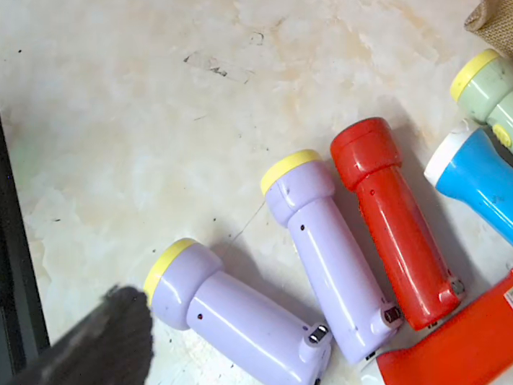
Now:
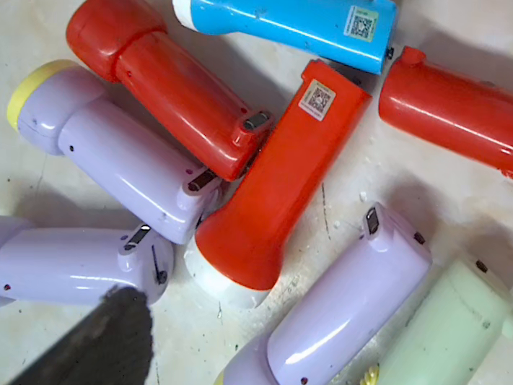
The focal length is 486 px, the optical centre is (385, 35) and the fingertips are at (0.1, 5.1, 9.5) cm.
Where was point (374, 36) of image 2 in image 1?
out of view
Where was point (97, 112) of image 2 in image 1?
[330, 208]
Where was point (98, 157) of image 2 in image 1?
[319, 247]
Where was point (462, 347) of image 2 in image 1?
out of view
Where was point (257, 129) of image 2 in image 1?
[458, 295]
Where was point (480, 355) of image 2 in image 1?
out of view
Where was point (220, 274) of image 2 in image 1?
out of view
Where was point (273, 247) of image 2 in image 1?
out of view
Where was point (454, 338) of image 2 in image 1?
out of view
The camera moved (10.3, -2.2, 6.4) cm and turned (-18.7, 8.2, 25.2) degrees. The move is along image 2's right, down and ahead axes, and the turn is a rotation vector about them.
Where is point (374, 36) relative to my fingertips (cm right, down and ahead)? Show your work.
Same point in image 1: out of view, so can't triangulate
Estimated depth ~ 24.8 cm
Right of the camera = (x - centre x) * depth / focal length = (374 - 385) * 24.8 / 486 = -0.6 cm
Down from the camera = (y - centre y) * depth / focal length = (36 - 35) * 24.8 / 486 = 0.1 cm
From the fingertips = (right, down, depth) - fingertips = (-0.6, 0.1, 24.8) - (0.1, 5.1, 9.5) = (-0.7, -5.0, 15.3) cm
Between the fingers? no
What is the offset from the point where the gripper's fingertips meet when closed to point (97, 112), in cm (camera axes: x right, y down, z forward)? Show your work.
Same point in image 1: (330, 208)
Lens distortion: small
With the camera's turn undone = (330, 208) rotated by (18.7, -8.2, -25.2) degrees = (308, 70)
Disparity in x = 308 - 97 = 211 px
Pixels from centre = 308 - 385 = -77 px
Depth = (focal length * move right - pixels from centre * move ahead) / disparity = (486 * 10.3 - (-77) * 6.4) / 211 = (5005.8 - (-492.8)) / 211 = 5498.6 / 211 = 26.1 cm
Right of the camera ~ -15.5 cm
Down from the camera ~ 3.8 cm
From the fingertips = (right, down, depth) - fingertips = (-15.5, 3.8, 26.1) - (0.1, 5.1, 9.5) = (-15.6, -1.3, 16.6) cm
Between the fingers? no
